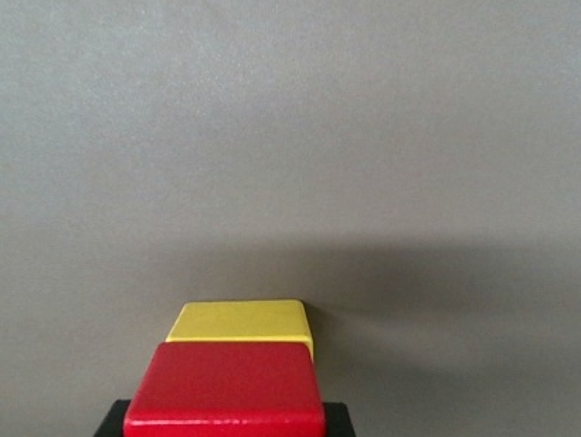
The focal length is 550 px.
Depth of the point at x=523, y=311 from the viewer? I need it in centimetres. 23.7 cm
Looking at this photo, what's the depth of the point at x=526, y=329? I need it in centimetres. 23.9 cm
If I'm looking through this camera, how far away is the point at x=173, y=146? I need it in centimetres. 22.1 cm
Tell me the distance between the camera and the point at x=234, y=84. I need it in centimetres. 21.9 cm
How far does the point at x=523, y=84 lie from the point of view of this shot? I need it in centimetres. 22.6 cm
